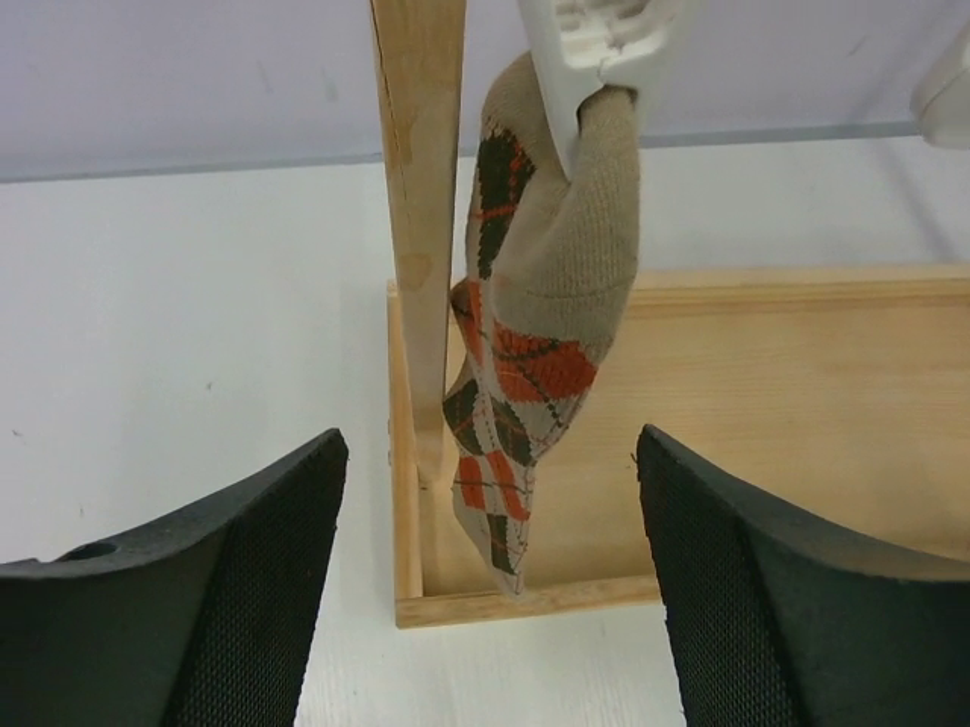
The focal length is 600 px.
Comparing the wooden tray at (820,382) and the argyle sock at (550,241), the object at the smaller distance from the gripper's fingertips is the argyle sock.
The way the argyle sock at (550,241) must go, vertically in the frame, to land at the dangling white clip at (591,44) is up.
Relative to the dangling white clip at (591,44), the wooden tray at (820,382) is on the right in the image.
